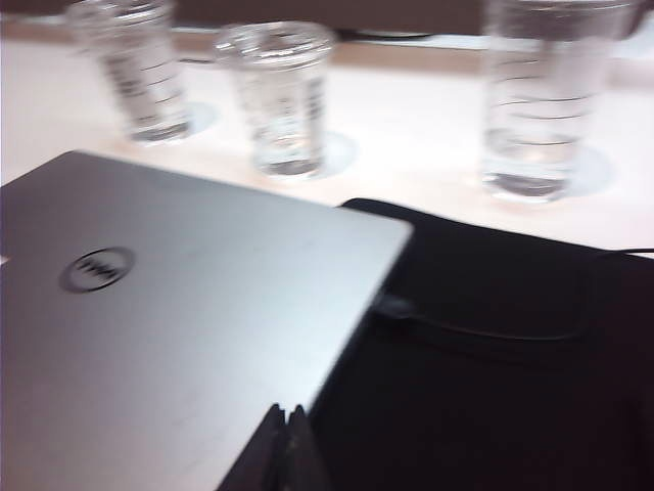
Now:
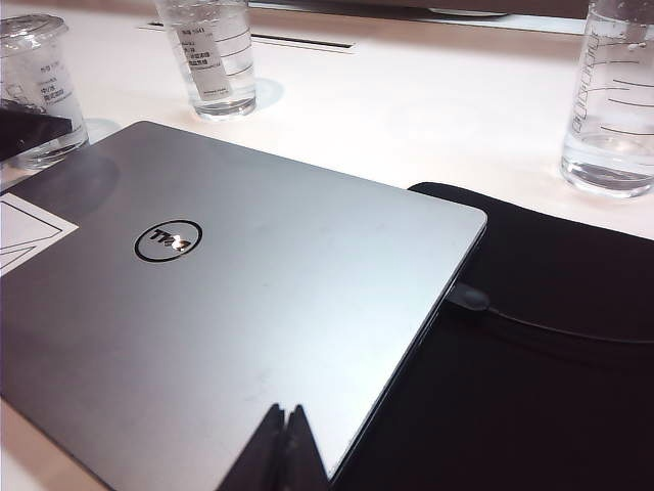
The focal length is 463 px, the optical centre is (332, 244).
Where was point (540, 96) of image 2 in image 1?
[462, 111]
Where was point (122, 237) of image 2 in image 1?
[49, 271]
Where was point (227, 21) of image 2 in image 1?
[154, 50]
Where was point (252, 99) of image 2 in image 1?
[185, 124]
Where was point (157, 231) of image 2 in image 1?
[87, 260]
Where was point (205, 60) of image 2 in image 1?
[135, 88]
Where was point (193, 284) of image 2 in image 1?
[124, 314]
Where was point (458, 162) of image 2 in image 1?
[388, 177]
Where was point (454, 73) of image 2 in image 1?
[383, 91]
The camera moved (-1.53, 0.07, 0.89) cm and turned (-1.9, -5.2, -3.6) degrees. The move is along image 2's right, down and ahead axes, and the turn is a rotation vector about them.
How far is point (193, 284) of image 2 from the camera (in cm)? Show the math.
Same point in image 1: (124, 314)
Lens distortion: small
Corrected for the turn = (124, 314) rotated by (1.9, 5.2, 3.6) degrees = (170, 285)
Parallax in x = 170 - 193 = -23 px
Pixels from centre = 170 - 332 = -162 px
Depth = (focal length * move right - pixels from centre * move ahead) / parallax = (463 * (-1.53) - (-162) * 0.89) / (-23) = (-708.39 - (-144.18)) / (-23) = -564.21 / (-23) = 24.5 cm
